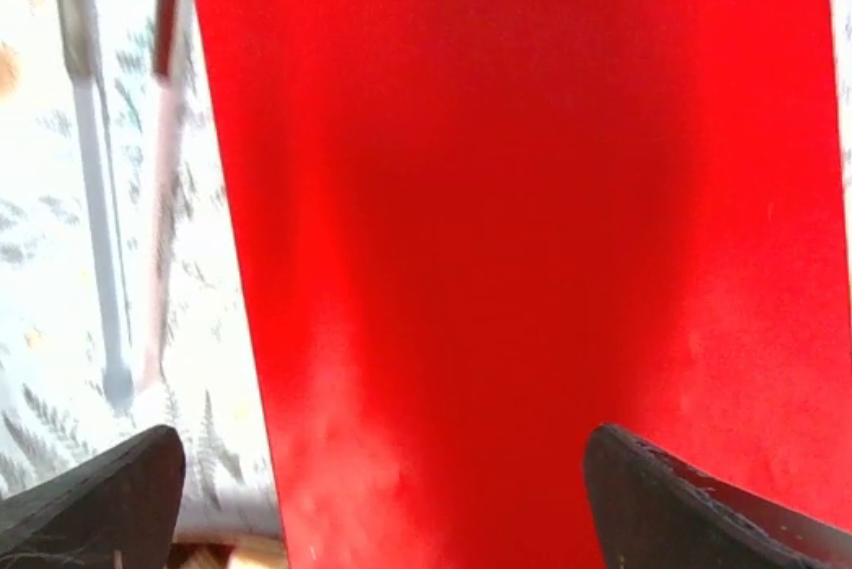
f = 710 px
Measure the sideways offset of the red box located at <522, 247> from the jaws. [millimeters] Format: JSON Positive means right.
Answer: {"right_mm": 46}
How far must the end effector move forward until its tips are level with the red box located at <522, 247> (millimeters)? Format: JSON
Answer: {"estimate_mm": 95}
